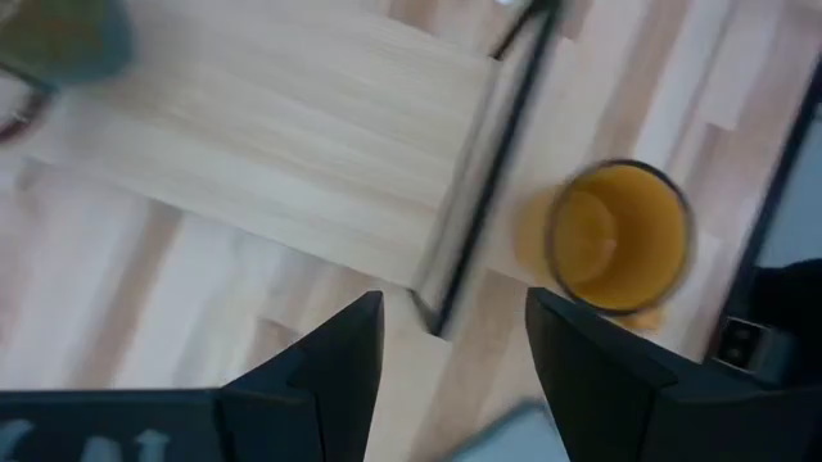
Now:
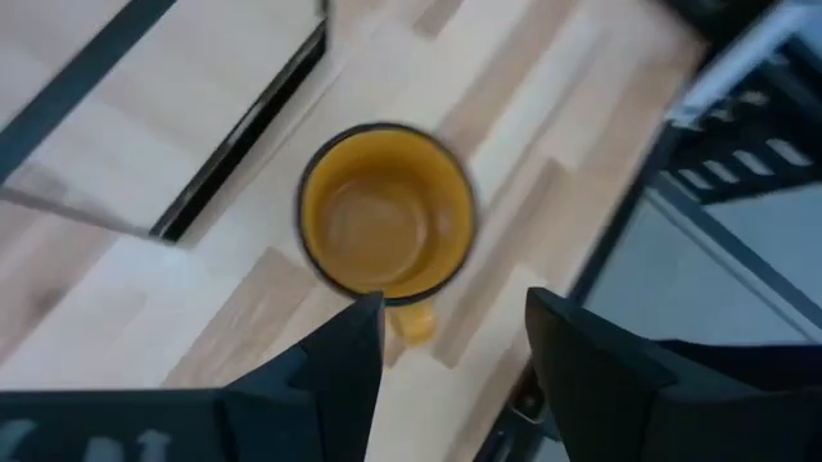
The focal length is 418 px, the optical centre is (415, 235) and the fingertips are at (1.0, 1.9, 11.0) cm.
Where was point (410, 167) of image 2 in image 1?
[614, 187]
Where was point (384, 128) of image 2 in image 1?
[607, 167]
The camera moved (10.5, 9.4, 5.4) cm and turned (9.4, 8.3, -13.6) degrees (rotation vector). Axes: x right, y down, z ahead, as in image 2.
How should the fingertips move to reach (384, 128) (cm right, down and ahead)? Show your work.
In image 1: (607, 167)
Lens distortion: small
With the camera's turn undone = (607, 167) rotated by (-9.4, -8.3, 13.6) degrees = (539, 275)
Disparity in x = 539 - 384 = 155 px
Pixels from centre = 539 - 415 = 124 px
Depth = (focal length × move right - pixels from centre × move ahead) / disparity = (418 × 10.5 - 124 × 5.4) / 155 = (4389 - 669.6) / 155 = 3719.4 / 155 = 24.0 cm
Right of the camera = (x - centre x) × depth / focal length = (384 - 415) × 24.0 / 418 = -1.8 cm
Down from the camera = (y - centre y) × depth / focal length = (128 - 235) × 24.0 / 418 = -6.1 cm
Offset = (right, down, depth) - fingertips = (-1.8, -6.1, 24.0) - (1.0, 1.9, 11.0) = (-2.8, -8.0, 13.0) cm
Is that point where the fingertips would close? no
